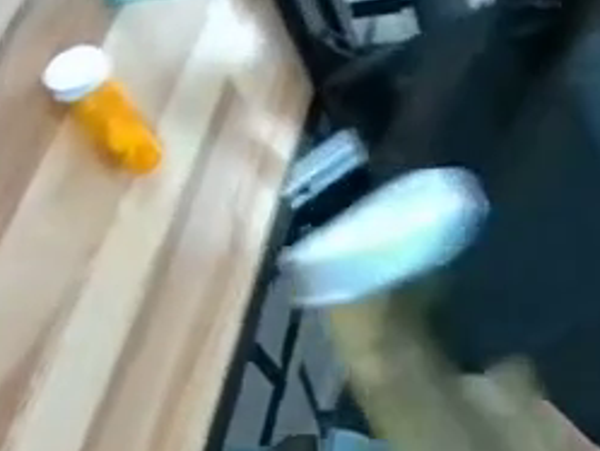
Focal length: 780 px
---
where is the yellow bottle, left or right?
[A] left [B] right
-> A
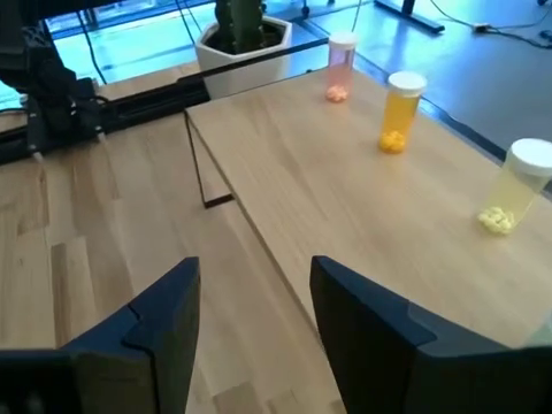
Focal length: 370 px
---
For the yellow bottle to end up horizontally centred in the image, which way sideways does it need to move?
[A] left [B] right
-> A
